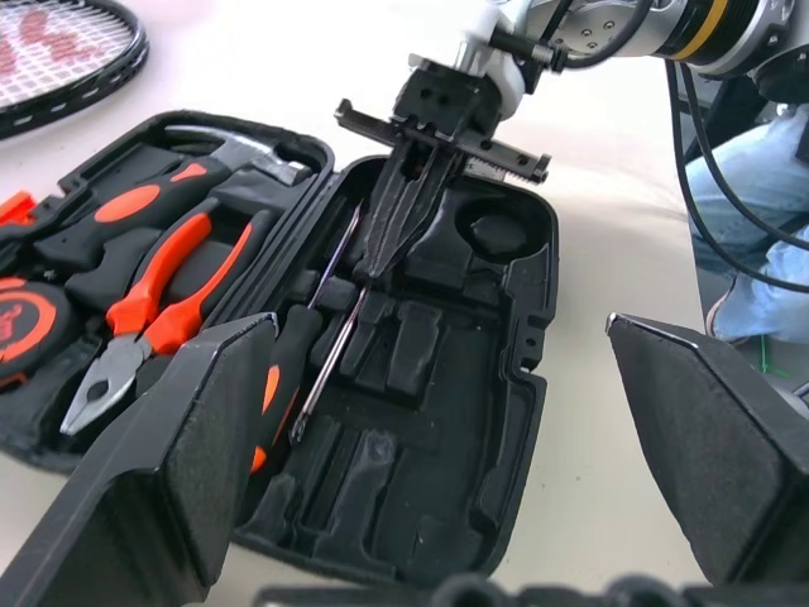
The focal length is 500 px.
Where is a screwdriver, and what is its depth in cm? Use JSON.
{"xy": [305, 321], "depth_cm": 24.7}
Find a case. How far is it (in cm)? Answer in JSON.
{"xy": [400, 487], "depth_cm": 21.3}
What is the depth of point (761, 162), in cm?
92.3
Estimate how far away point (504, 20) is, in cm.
23.4
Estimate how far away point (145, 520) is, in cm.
6.0
